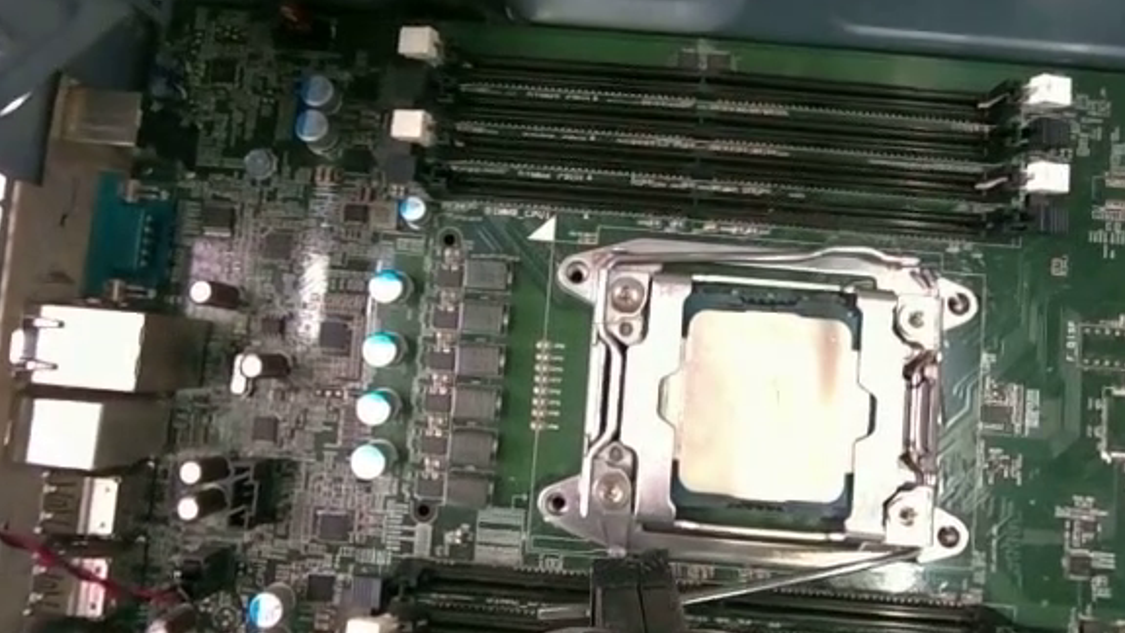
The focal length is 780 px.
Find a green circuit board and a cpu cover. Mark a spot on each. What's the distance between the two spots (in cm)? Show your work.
Green circuit board: at (1077, 596), depth ≈ 18.3 cm
Cpu cover: at (616, 399), depth ≈ 18.3 cm
Difference across the image ≈ 12.0 cm
Depth difference = 18.3 − 18.3 = 0.0 cm
Total distance = √(difference across the image² + depth difference²) = √(12.0² + 0.0²) = 12.0 cm
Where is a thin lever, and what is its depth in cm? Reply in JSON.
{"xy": [782, 583], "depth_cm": 18.2}
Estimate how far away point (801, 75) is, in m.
0.194
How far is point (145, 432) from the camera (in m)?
0.178
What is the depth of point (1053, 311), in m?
0.190
